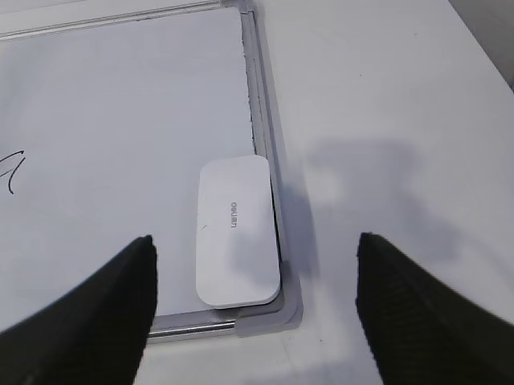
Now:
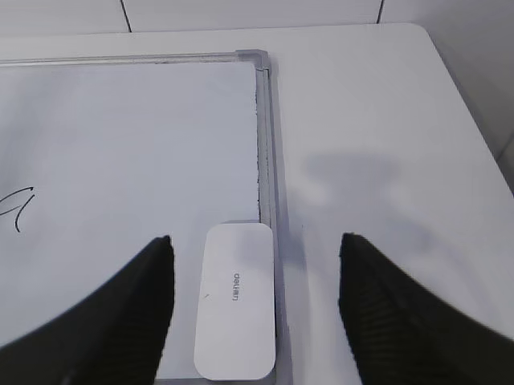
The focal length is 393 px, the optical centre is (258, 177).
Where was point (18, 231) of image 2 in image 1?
[12, 193]
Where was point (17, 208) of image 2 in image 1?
[9, 172]
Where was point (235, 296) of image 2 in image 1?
[234, 223]
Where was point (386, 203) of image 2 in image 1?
[387, 126]
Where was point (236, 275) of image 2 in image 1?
[233, 204]
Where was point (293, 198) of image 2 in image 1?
[289, 133]
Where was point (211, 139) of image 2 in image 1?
[200, 86]
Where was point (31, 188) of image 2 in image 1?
[22, 152]
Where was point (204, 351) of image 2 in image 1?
[206, 279]
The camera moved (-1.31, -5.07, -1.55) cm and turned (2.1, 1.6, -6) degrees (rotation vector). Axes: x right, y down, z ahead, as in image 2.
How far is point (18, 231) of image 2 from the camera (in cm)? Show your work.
Same point in image 1: (12, 193)
Lens distortion: small
With the camera's turn undone = (12, 193) rotated by (-2.1, -1.6, 6) degrees = (-5, 181)
Disparity in y = 181 - 231 = -50 px
Pixels from centre = 181 - 177 = 4 px
Depth = (focal length × move down - pixels from centre × move ahead) / disparity = (393 × (-5.07) - 4 × (-1.55)) / (-50) = (-1992.51 - (-6.2)) / (-50) = -1986.31 / (-50) = 39.7 cm
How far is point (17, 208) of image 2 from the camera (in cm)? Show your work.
Same point in image 1: (9, 172)
Lens distortion: small
With the camera's turn undone = (9, 172) rotated by (-2.1, -1.6, 6) degrees = (-5, 159)
Disparity in y = 159 - 208 = -49 px
Pixels from centre = 159 - 177 = -18 px
Depth = (focal length × move down - pixels from centre × move ahead) / disparity = (393 × (-5.07) - (-18) × (-1.55)) / (-49) = (-1992.51 - 27.9) / (-49) = -2020.41 / (-49) = 41.2 cm
